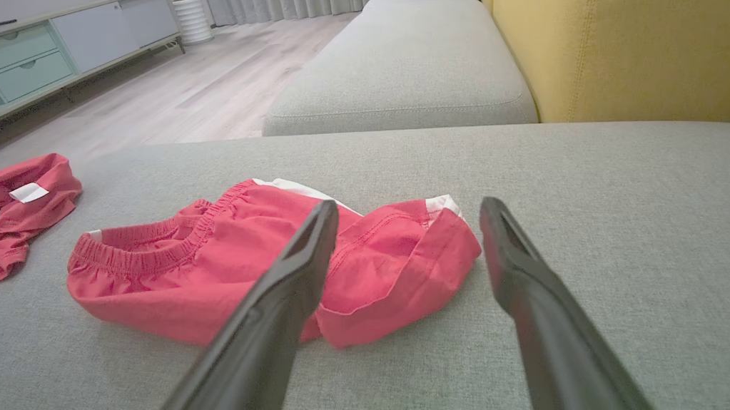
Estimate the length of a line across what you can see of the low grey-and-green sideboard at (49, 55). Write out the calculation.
Physical span ≈ 38.1 cm
Opposite edges: (34, 18), (63, 87)
Span in pixels = √((63 − 34)² + (87 − 18)²) = 75 px
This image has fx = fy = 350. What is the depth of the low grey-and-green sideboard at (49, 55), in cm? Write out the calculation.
Depth = focal length × physical span / span in pixels = 350 × 38.1 / 75 = 177.8 cm
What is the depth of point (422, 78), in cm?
71.4
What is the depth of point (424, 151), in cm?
43.5
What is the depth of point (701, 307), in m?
0.232
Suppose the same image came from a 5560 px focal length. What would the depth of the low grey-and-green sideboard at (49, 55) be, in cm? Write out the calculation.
Depth = focal length × physical span / span in pixels = 5560 × 38.1 / 75 = 2824.5 cm
